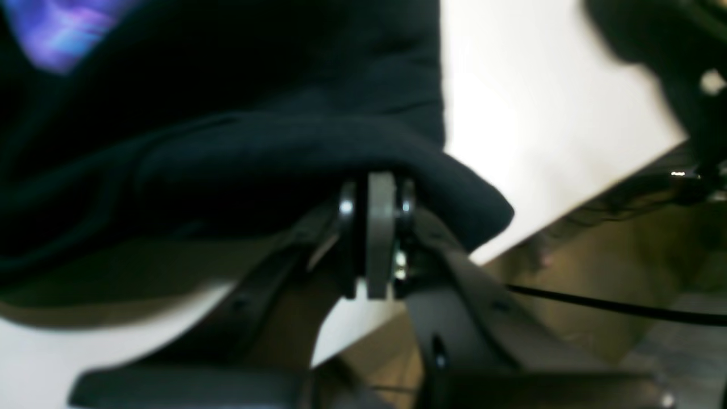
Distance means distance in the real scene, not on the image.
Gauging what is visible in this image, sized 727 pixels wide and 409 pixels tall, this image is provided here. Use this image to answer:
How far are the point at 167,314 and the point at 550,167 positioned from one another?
248 mm

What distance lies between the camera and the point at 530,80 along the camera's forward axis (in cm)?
22.2

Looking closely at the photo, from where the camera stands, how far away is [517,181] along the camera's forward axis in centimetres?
21.0

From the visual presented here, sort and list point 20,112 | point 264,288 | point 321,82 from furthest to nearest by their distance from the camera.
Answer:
point 321,82 > point 20,112 > point 264,288

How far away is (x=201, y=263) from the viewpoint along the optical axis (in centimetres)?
14.1

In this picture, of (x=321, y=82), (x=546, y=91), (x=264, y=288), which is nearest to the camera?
(x=264, y=288)

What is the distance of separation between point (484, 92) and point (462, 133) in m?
0.04

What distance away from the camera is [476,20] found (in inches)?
8.12

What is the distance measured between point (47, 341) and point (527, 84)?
0.30m

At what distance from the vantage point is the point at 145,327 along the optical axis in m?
0.13

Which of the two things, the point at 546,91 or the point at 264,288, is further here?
the point at 546,91

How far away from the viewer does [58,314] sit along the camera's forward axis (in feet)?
0.40

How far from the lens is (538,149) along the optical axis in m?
0.22

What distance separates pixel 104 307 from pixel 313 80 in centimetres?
14.0

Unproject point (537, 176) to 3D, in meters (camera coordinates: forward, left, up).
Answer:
(0.217, -0.118, 0.022)

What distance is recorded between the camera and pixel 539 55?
0.23 m

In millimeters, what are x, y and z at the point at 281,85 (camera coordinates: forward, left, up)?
(157, 45, 62)

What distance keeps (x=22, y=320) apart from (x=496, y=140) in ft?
0.83

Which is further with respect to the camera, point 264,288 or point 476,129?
point 476,129

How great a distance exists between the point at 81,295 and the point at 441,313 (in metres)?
0.14

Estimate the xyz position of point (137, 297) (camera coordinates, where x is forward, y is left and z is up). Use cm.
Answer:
(13.1, 10.0, -3.9)

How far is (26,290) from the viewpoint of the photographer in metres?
0.12

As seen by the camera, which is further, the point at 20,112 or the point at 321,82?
the point at 321,82
